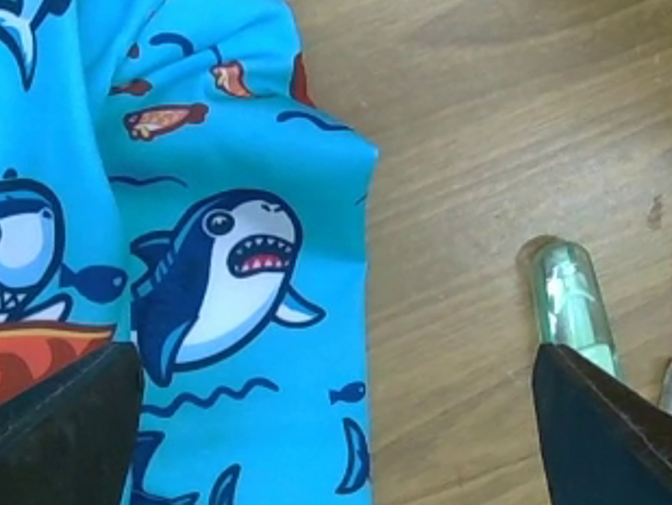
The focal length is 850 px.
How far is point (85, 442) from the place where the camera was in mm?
125

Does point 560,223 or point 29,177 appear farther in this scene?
point 560,223

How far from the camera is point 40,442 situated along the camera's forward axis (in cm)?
10.7

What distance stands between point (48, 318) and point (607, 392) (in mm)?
151

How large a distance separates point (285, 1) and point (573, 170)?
112mm

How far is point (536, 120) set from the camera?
284 millimetres

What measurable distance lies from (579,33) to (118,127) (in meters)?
0.153

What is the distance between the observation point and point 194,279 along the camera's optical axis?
25.8 centimetres

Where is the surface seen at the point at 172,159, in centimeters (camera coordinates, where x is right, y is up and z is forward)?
(-4.4, 2.5, 23.4)

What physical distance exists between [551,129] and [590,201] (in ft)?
0.096

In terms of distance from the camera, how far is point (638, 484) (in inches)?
3.65

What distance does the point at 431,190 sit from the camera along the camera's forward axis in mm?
281

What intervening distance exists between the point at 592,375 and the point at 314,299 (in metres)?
0.157

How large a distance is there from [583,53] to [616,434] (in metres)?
0.209

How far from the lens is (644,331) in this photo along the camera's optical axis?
1.003ft

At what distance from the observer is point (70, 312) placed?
0.217 metres

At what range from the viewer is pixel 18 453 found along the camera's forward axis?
10.2cm

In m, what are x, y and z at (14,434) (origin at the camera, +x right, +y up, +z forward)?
(-0.038, -0.022, 0.102)

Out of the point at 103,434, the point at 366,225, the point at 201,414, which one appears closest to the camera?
the point at 103,434

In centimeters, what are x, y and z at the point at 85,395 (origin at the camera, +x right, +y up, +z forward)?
(-3.6, -2.1, 12.5)

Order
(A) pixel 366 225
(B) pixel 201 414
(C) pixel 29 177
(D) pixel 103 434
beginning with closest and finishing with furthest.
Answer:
(D) pixel 103 434 → (C) pixel 29 177 → (B) pixel 201 414 → (A) pixel 366 225

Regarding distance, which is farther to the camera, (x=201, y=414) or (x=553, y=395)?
(x=201, y=414)

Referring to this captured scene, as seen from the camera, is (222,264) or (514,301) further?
(514,301)
